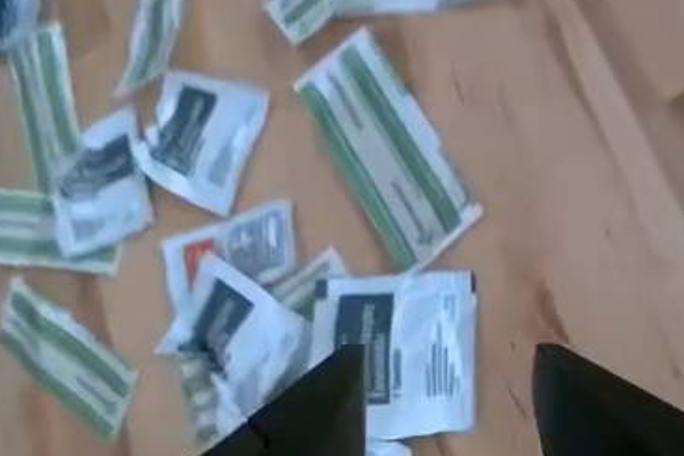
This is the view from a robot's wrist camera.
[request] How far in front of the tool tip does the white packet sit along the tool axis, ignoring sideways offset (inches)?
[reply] 2.9 inches
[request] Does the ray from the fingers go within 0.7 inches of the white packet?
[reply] No
